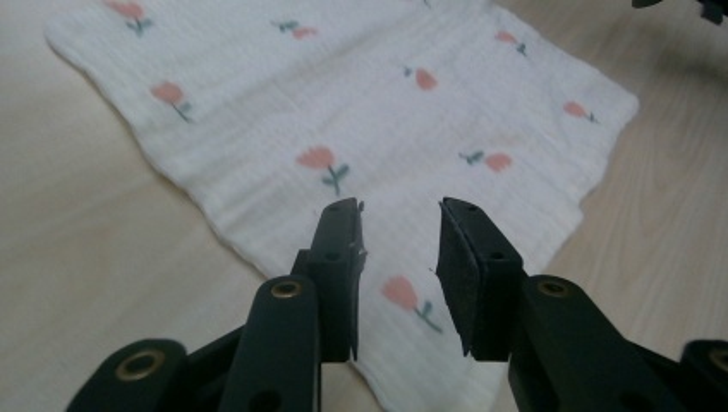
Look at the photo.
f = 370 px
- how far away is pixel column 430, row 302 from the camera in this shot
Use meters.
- 0.158 meters
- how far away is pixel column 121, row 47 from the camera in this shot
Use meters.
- 0.200 meters
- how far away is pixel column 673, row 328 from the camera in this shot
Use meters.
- 0.177 meters
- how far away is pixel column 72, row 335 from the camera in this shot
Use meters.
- 0.126 meters
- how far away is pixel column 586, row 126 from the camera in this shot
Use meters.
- 0.244 meters
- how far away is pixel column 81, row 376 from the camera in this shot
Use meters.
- 0.121 meters
